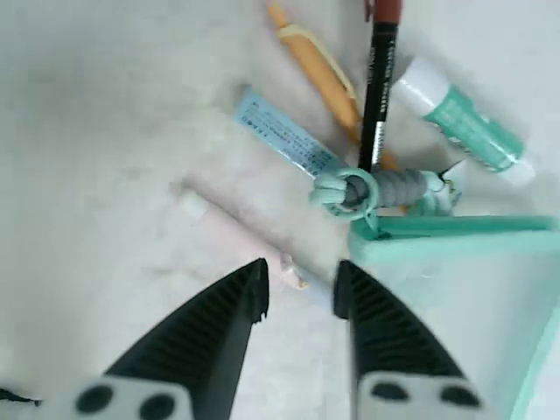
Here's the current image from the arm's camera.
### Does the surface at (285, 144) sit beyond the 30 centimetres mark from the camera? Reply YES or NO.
NO

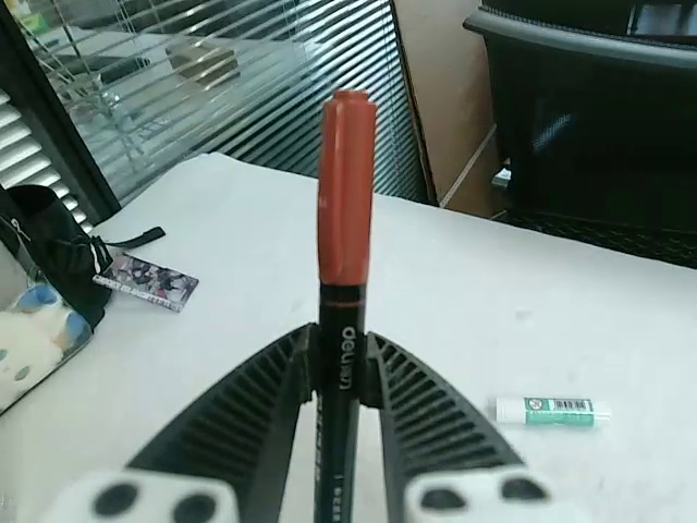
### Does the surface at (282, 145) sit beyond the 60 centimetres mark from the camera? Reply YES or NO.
YES

